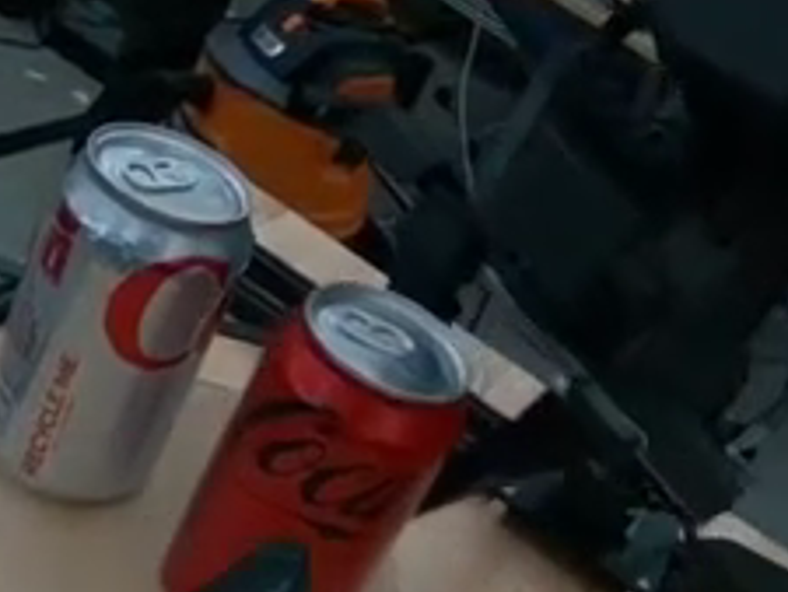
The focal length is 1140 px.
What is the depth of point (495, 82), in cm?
358.2
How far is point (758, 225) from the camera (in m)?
0.337
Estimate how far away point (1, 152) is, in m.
2.453
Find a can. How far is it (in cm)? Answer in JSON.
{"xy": [141, 243], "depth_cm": 33.9}
